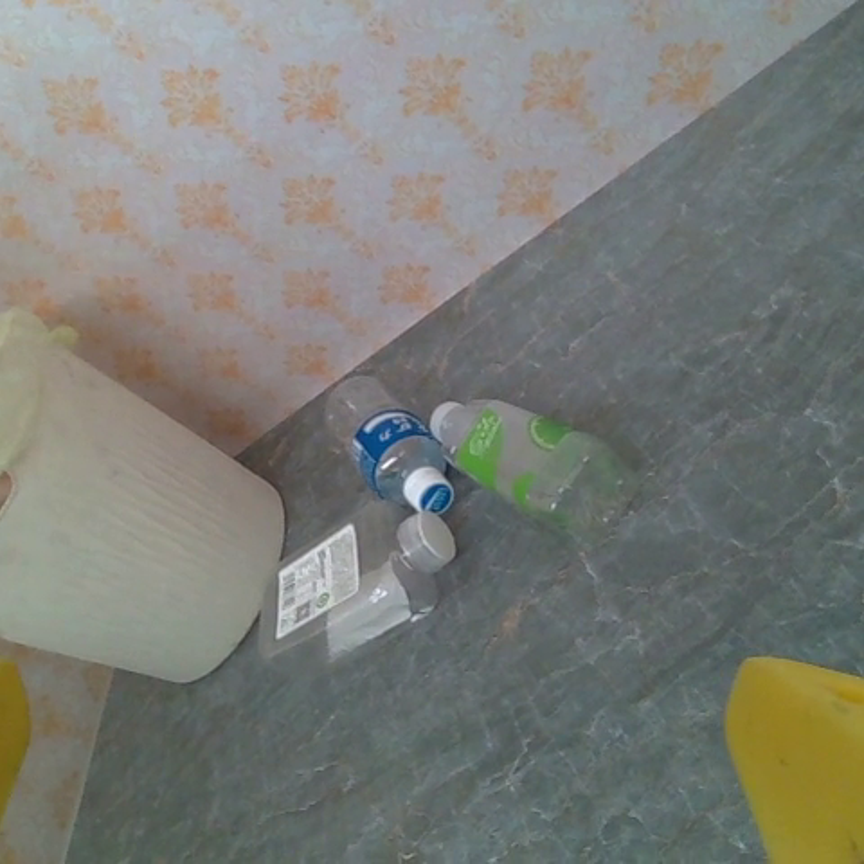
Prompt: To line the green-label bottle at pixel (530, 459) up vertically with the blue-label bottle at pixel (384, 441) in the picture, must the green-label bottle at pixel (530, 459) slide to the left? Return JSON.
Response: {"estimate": "yes"}

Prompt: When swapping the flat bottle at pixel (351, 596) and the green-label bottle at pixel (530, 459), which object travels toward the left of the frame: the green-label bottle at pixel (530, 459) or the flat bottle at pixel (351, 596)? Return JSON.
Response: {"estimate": "the green-label bottle"}

